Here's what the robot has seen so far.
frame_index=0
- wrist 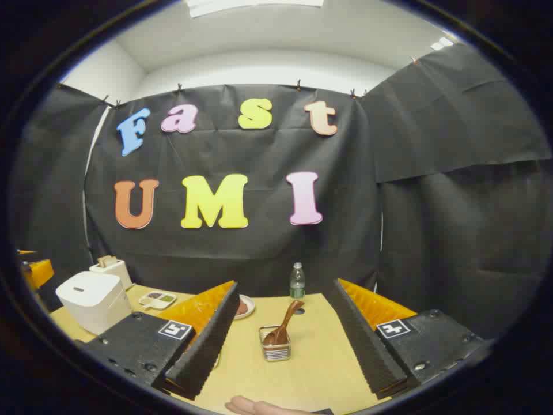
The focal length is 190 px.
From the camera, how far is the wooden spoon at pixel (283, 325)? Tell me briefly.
Maybe 40.5 centimeters.
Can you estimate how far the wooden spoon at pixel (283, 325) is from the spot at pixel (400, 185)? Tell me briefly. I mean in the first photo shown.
It's about 90.3 centimeters.
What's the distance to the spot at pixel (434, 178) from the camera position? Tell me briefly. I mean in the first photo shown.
Estimated at 58.1 centimeters.
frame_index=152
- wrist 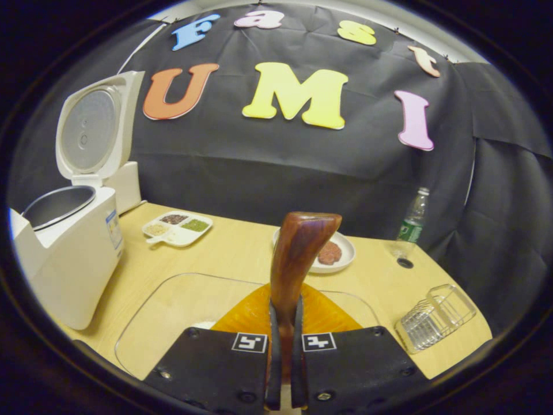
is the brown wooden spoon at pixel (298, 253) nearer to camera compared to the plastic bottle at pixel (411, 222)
Yes
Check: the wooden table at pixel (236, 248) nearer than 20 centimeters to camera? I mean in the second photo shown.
No
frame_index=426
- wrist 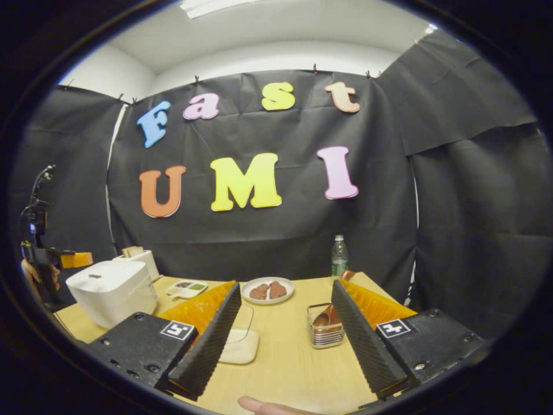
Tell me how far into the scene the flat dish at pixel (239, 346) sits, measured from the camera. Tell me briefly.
It's about 30.5 centimeters away.
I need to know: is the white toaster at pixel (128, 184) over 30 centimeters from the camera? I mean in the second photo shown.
Yes
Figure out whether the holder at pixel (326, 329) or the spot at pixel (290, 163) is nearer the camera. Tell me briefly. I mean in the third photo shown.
That's the holder at pixel (326, 329).
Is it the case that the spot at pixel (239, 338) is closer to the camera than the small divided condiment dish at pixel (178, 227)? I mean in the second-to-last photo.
Yes
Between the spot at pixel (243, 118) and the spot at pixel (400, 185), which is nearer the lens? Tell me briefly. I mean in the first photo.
The spot at pixel (400, 185) sits closer.
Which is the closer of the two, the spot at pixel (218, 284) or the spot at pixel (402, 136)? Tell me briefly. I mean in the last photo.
The spot at pixel (218, 284), by the look of it.
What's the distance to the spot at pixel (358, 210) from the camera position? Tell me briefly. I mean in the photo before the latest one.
The spot at pixel (358, 210) sits about 64.4 centimeters away.
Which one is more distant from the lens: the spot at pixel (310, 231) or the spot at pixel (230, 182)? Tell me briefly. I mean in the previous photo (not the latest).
The spot at pixel (230, 182).
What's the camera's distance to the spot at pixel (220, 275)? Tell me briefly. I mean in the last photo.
The spot at pixel (220, 275) sits about 85.4 centimeters away.
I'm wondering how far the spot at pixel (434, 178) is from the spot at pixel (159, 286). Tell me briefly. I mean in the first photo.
It comes to 150.9 centimeters.
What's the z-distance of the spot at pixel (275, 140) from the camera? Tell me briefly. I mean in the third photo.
Estimated at 91.4 centimeters.
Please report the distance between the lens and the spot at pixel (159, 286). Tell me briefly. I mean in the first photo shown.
About 79.0 centimeters from the camera.
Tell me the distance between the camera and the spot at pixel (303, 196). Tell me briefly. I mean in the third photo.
That's 88.8 centimeters.
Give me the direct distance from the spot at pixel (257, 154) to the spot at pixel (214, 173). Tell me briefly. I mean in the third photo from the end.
Estimated: 25.4 centimeters.
